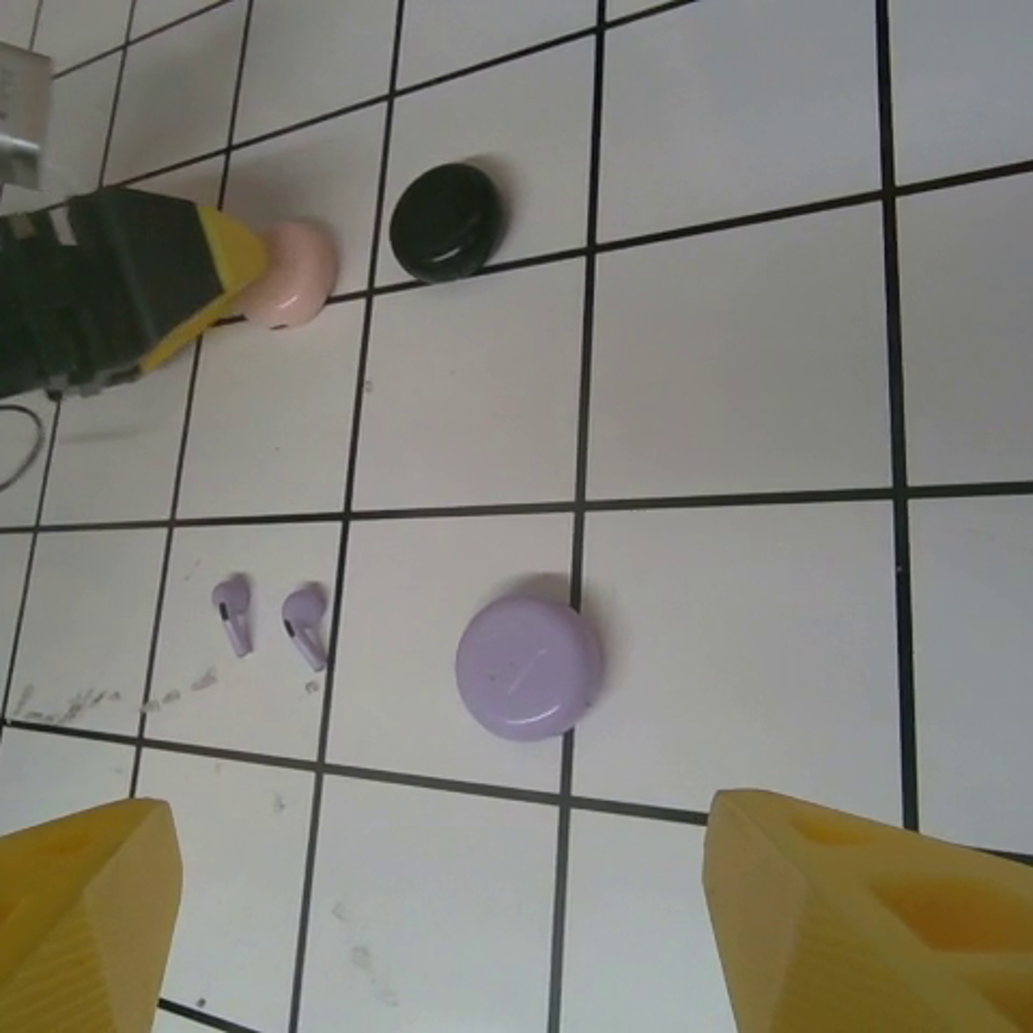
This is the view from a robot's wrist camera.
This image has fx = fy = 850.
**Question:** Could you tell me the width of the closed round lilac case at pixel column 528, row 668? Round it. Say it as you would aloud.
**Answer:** five centimetres

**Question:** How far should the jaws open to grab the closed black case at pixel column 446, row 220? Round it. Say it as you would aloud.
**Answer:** five centimetres

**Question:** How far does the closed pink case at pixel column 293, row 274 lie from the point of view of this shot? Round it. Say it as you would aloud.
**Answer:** thirty-seven centimetres

